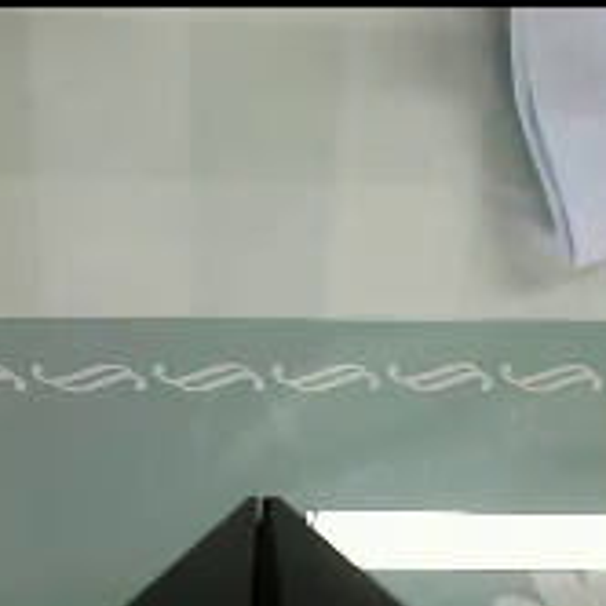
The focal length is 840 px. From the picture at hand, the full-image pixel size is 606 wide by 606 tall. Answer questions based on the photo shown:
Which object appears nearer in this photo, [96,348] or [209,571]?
[209,571]

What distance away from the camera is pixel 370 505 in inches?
11.55

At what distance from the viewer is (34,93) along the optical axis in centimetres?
22.7

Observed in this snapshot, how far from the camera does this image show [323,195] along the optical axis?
9.81 inches

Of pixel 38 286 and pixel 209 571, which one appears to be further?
pixel 38 286

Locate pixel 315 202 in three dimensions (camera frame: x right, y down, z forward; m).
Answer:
(0.004, -0.030, 0.250)

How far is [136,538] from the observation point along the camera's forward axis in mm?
285

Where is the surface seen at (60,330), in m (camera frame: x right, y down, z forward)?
(-0.074, 0.008, 0.252)

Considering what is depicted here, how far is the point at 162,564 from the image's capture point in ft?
0.95

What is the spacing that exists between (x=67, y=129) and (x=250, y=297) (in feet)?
0.24

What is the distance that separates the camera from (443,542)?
0.30m

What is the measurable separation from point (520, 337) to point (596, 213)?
4.5 cm

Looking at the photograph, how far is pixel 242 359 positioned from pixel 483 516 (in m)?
0.11

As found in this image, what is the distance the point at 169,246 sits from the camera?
0.811 feet

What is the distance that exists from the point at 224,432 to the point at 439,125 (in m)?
0.12

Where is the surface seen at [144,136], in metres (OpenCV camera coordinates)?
(-0.044, -0.046, 0.235)

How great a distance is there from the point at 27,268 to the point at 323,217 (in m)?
0.09

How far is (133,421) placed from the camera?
268mm

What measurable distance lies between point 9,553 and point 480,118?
8.24 inches

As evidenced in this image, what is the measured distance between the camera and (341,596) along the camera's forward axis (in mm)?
136

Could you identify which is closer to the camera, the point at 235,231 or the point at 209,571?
the point at 209,571
